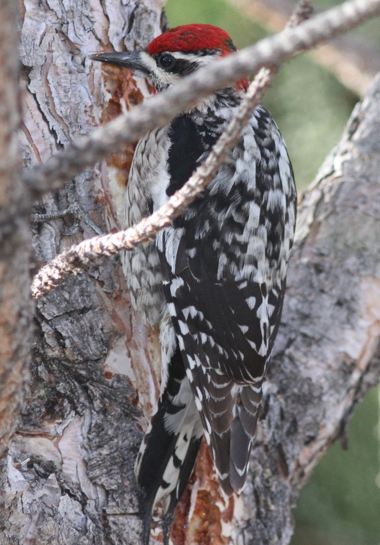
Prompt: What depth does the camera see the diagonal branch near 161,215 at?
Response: 12.8 in

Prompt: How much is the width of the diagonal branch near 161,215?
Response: 0.3 in

